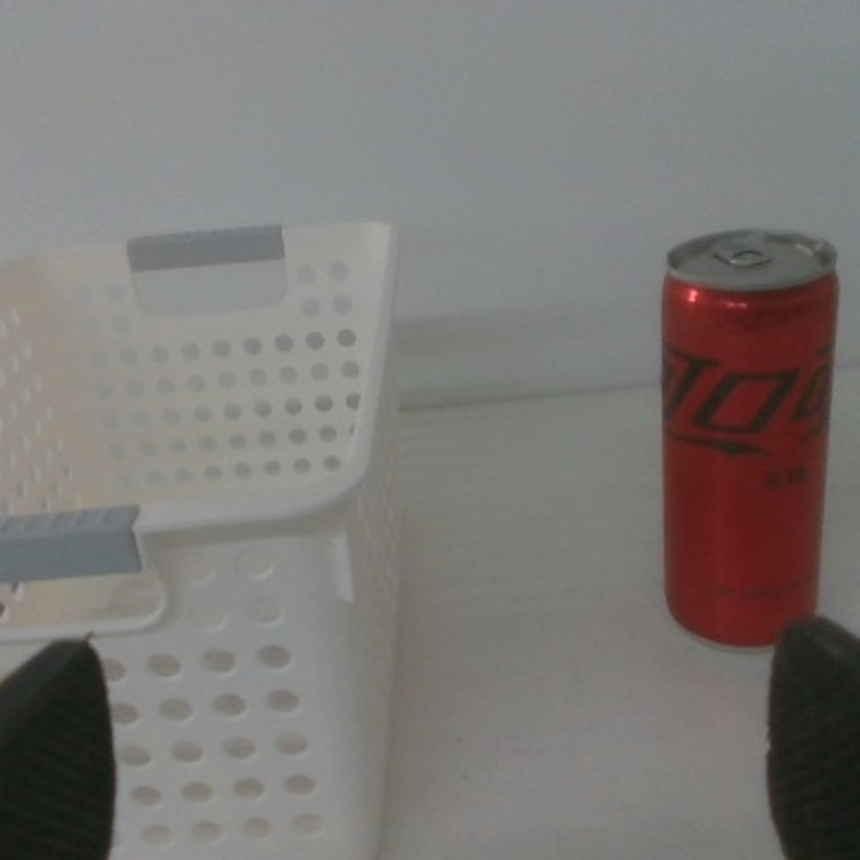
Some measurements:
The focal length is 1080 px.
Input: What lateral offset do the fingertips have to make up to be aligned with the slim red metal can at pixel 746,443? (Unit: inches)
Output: 4.2 in right.
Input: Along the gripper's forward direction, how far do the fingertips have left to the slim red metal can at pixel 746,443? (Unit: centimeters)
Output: Approx. 22.5 cm.
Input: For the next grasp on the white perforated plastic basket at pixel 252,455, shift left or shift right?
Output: Left.
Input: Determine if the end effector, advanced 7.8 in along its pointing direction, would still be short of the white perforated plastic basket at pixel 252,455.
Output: Yes.
